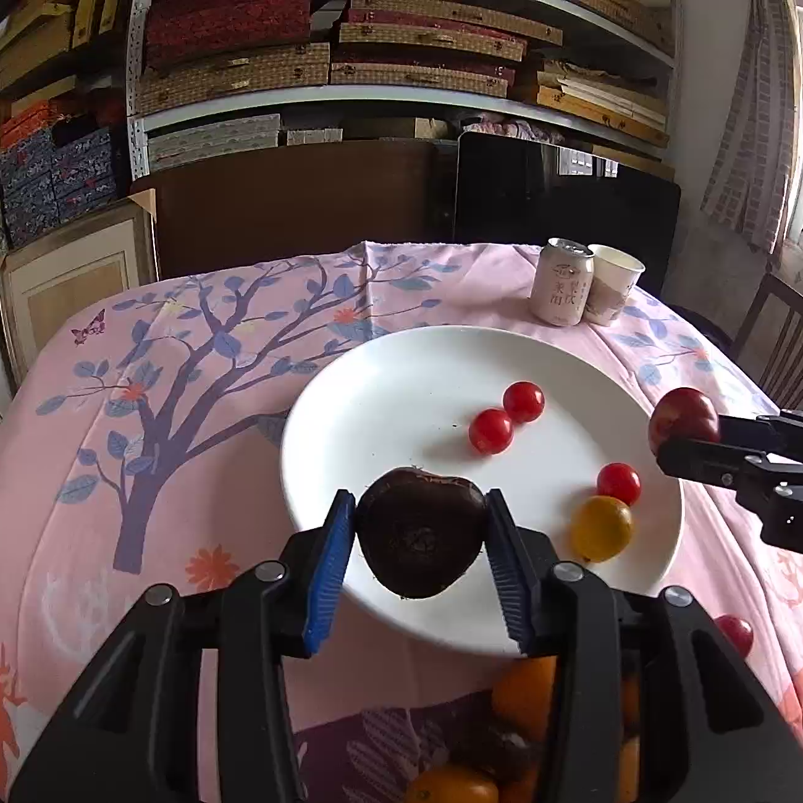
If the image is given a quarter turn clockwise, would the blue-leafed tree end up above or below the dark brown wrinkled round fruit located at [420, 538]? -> above
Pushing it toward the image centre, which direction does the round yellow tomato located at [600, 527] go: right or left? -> left
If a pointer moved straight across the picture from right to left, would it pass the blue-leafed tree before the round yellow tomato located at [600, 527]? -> no
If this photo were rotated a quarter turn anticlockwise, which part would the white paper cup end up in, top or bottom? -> top
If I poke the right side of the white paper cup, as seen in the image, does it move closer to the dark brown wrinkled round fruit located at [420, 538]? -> yes
